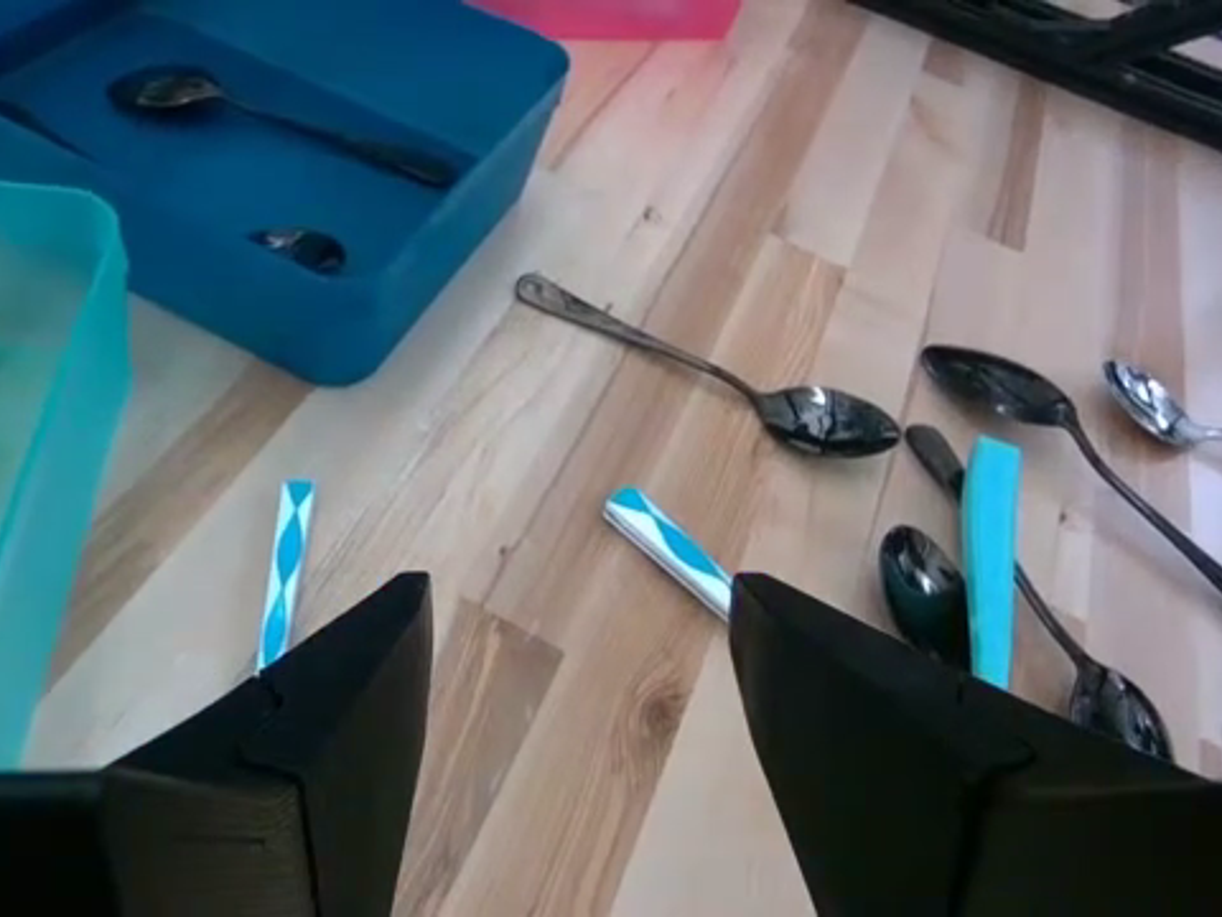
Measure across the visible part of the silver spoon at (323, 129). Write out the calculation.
Physical span ≈ 15.8 cm
Endpoints: (121, 78), (442, 159)
Span in pixels = sqrt((442 - 121)^2 + (159 - 78)^2) = 331 px
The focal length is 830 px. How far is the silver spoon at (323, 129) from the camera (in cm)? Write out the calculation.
Depth = focal length * physical span / span in pixels = 830 * 15.8 / 331 = 39.6 cm
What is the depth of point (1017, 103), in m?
0.550
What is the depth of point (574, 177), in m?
0.424
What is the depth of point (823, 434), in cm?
33.6
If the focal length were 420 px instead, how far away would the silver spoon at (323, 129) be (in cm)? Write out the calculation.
Depth = focal length * physical span / span in pixels = 420 * 15.8 / 331 = 20.0 cm
